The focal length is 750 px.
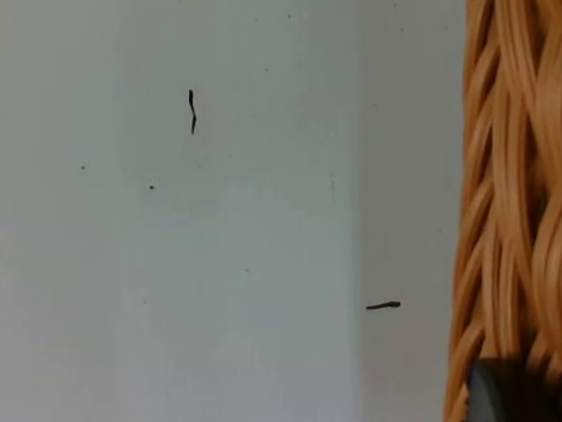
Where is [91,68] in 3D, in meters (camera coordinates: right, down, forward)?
(-0.055, -0.042, 0.217)

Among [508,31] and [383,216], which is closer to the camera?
[508,31]

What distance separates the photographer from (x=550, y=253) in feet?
0.359

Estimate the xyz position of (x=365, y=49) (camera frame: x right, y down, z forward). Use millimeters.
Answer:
(27, -53, 248)

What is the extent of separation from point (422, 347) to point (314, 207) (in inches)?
2.63

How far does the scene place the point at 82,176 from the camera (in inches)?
8.65

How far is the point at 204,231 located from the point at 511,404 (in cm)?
13.6

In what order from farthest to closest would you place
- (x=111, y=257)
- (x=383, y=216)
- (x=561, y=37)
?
(x=383, y=216) > (x=111, y=257) > (x=561, y=37)

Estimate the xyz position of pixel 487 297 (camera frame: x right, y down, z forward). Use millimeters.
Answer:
(34, 14, 126)

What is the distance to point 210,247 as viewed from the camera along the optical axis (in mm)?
238

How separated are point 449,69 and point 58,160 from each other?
0.135 metres

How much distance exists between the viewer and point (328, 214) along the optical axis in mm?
251

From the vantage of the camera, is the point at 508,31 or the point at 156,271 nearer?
the point at 508,31

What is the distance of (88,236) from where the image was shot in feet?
0.731

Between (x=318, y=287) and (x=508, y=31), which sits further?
(x=318, y=287)

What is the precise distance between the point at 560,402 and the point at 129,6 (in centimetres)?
16.2

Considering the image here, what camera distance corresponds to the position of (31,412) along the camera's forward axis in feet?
0.727

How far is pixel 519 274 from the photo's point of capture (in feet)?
0.389

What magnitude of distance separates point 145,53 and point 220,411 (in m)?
0.116

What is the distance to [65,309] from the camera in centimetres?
22.3

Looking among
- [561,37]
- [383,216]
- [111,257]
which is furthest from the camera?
[383,216]

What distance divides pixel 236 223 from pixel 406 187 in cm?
6.2

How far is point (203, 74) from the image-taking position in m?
0.230
